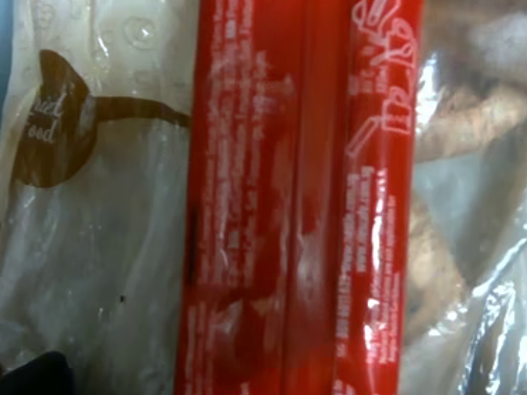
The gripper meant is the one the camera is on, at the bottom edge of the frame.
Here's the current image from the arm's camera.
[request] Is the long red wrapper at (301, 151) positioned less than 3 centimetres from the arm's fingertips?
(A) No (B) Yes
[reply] (A) No
